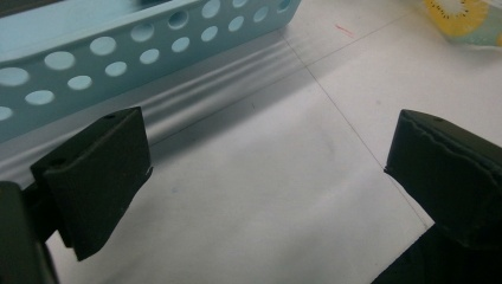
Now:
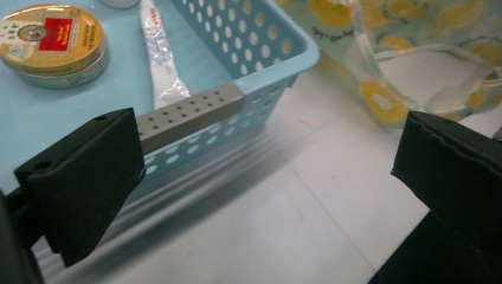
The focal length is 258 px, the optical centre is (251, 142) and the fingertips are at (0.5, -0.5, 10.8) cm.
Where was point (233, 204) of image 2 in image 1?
[239, 128]
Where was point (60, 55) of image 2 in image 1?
out of view
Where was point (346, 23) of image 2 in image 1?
out of view
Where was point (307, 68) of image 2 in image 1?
out of view
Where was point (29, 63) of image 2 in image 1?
out of view
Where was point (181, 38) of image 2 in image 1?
out of view
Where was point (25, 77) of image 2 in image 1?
out of view
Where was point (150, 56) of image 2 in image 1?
out of view
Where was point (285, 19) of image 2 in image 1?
out of view
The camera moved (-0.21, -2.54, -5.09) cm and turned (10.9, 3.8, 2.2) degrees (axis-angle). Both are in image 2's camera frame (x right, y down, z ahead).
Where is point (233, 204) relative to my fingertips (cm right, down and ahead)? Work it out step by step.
In image 1: (239, 128)
Lens distortion: small
With the camera's turn undone = (239, 128) rotated by (-10.9, -3.8, -2.2) degrees = (222, 178)
Disparity in y = 178 - 204 = -26 px
Pixels from centre = 178 - 142 = 36 px
Depth = (focal length × move down - pixels from centre × move ahead) / disparity = (258 × (-2.54) - 36 × (-5.09)) / (-26) = (-655.32 - (-183.24)) / (-26) = -472.08 / (-26) = 18.2 cm
Right of the camera = (x - centre x) × depth / focal length = (233 - 251) × 18.2 / 258 = -1.3 cm
Down from the camera = (y - centre y) × depth / focal length = (204 - 142) × 18.2 / 258 = 4.4 cm
From the fingertips = (right, down, depth) - fingertips = (-1.3, 4.4, 18.2) - (0.5, -0.5, 10.8) = (-1.8, 4.9, 7.4) cm
If I closed now, would that point be between the fingertips? no
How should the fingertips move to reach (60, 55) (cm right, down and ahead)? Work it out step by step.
In image 1: out of view, so can't triangulate
Depth by eye ≈ 18.2 cm
Right of the camera = (x - centre x) × depth / focal length = (60 - 251) × 18.2 / 258 = -13.5 cm
Down from the camera = (y - centre y) × depth / focal length = (55 - 142) × 18.2 / 258 = -6.1 cm
From the fingertips = (right, down, depth) - fingertips = (-13.5, -6.1, 18.2) - (0.5, -0.5, 10.8) = (-14.0, -5.6, 7.4) cm
If I closed now, would that point be between the fingertips? no
